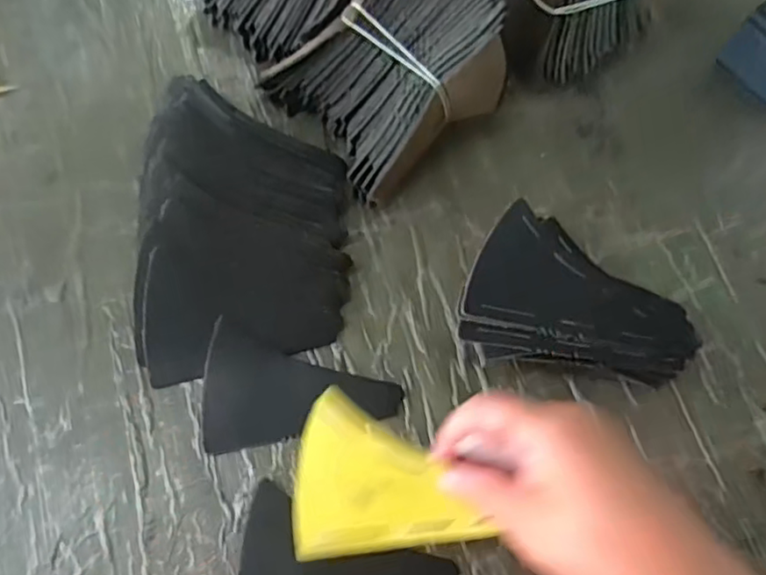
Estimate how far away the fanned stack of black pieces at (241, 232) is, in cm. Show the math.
Edges: (186, 77), (186, 383)
Actual size: about 20.0 cm
Size in the image = 383 - 77 = 306 px
Focal length: about 630 px
Distance from the camera = focal length * actual size / size in the image = 630 * 20.0 / 306 = 41.2 cm
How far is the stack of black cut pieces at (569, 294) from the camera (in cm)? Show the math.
Edges: (483, 243), (677, 376)
Actual size: about 15.0 cm
Size in the image = sqrt((677 - 483)^2 + (376 - 243)^2) = 235 px
Distance from the camera = focal length * actual size / size in the image = 630 * 15.0 / 235 = 40.2 cm
